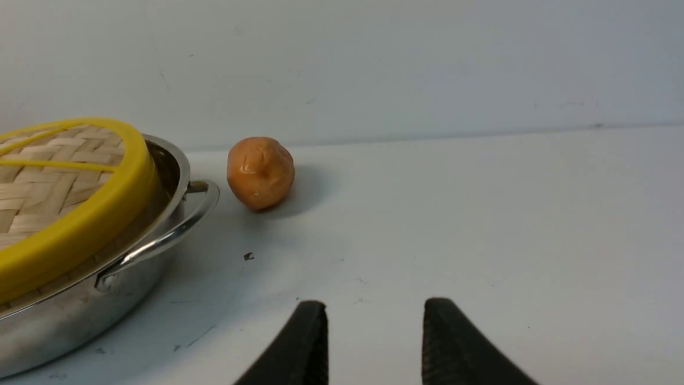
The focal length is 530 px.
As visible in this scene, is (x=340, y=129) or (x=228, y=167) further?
(x=340, y=129)

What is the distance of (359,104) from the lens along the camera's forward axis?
579mm

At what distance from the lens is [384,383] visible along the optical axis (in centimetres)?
32.1

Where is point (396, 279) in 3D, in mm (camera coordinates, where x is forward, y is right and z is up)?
(397, 41, -66)

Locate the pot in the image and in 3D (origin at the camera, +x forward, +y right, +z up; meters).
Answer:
[74,326], at (0.353, -0.175, -0.088)

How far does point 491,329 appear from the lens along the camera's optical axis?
0.34m

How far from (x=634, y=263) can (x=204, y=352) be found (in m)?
0.31

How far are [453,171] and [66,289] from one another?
0.35 metres

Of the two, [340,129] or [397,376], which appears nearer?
[397,376]

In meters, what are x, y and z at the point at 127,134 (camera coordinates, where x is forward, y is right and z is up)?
(0.429, -0.170, 0.046)

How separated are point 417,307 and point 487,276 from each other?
59 millimetres

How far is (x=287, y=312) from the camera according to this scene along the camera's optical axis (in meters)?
0.38

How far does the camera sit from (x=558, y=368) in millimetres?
311

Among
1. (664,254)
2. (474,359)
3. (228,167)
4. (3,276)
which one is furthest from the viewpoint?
(228,167)

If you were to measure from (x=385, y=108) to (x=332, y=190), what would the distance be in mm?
121

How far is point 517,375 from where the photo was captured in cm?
8.3

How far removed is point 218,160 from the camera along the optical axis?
0.60 m

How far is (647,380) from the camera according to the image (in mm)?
297
